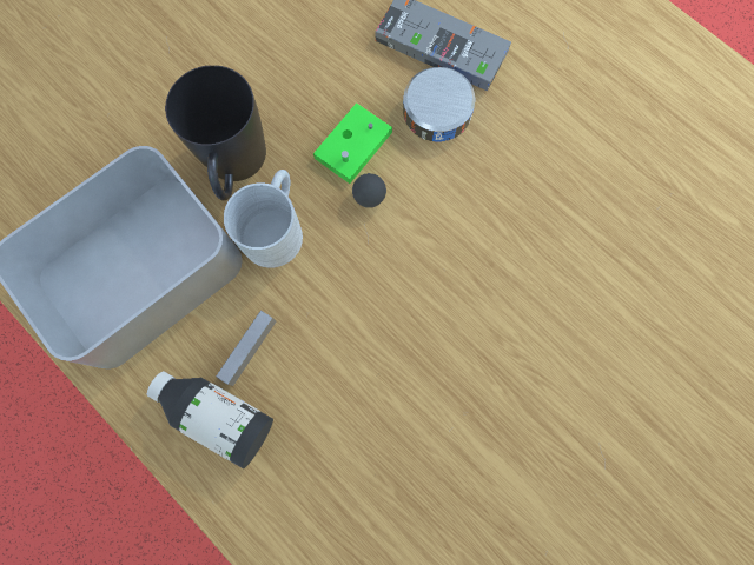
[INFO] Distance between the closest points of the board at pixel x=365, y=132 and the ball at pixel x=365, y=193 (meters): 0.01 metres
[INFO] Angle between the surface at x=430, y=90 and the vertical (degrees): 90°
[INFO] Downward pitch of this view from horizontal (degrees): 77°
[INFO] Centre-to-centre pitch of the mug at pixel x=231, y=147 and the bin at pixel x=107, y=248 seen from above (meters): 0.18 metres
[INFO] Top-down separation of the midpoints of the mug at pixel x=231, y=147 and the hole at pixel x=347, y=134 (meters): 0.14 metres
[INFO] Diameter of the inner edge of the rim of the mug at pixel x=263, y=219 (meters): 0.07 metres
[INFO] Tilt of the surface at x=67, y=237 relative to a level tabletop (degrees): 90°
